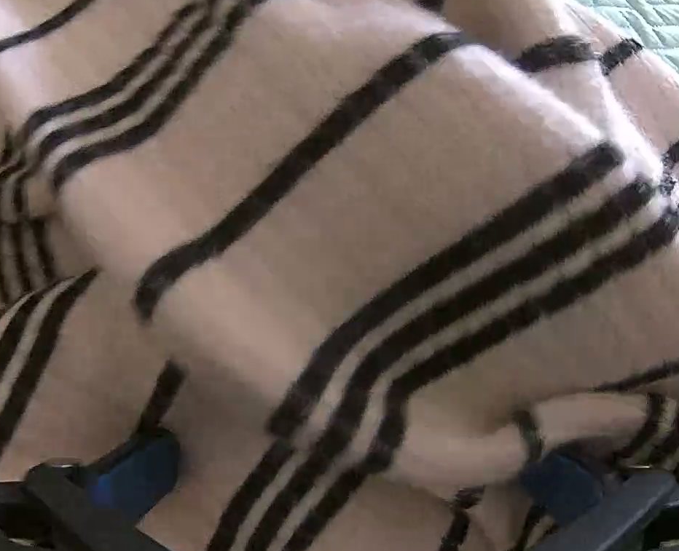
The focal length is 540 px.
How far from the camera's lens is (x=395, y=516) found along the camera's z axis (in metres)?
0.138

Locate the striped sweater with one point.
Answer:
[343,177]

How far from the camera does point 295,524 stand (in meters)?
0.137

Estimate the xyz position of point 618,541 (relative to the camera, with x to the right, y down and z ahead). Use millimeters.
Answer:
(42, 40, 67)

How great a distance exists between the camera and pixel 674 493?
0.077 meters

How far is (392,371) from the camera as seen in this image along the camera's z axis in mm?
120

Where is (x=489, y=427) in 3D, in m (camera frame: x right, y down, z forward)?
(0.034, 0.035, 0.118)

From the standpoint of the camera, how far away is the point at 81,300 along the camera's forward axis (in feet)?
0.473

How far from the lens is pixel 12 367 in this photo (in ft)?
0.459

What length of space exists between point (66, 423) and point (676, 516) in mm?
155

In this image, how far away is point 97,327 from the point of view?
5.67 inches

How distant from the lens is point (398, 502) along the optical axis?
5.42 inches

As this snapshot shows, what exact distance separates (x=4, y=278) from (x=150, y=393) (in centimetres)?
6.4
